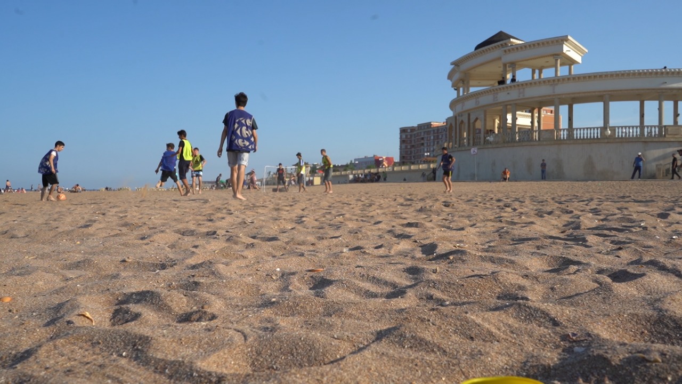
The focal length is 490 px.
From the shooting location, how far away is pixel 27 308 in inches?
104

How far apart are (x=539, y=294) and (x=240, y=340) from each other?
166cm

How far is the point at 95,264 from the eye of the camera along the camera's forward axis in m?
3.66

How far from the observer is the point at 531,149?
106 ft

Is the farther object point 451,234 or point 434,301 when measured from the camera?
point 451,234

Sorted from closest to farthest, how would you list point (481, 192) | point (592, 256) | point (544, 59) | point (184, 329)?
point (184, 329) < point (592, 256) < point (481, 192) < point (544, 59)

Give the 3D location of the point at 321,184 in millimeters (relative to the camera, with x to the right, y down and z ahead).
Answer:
(-1894, -701, 48188)

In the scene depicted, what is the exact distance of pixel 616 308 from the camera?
238 cm

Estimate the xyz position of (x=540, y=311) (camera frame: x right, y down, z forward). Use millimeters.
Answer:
(938, 561, 2332)

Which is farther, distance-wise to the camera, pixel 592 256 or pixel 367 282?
pixel 592 256

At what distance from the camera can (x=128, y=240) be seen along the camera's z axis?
15.8 ft

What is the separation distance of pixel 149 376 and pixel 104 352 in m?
0.34

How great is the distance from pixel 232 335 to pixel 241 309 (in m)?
0.47

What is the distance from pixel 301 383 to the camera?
1.65 m

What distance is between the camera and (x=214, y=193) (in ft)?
55.6

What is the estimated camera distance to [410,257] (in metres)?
3.91

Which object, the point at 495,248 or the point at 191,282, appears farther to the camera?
the point at 495,248

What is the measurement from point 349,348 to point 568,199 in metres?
9.76

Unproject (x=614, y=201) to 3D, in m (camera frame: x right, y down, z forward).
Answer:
(5.22, 0.18, 9.44)

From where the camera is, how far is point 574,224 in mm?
5734

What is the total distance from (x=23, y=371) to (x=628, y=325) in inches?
95.2

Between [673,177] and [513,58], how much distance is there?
42.1ft

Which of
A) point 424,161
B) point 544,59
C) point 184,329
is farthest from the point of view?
point 424,161
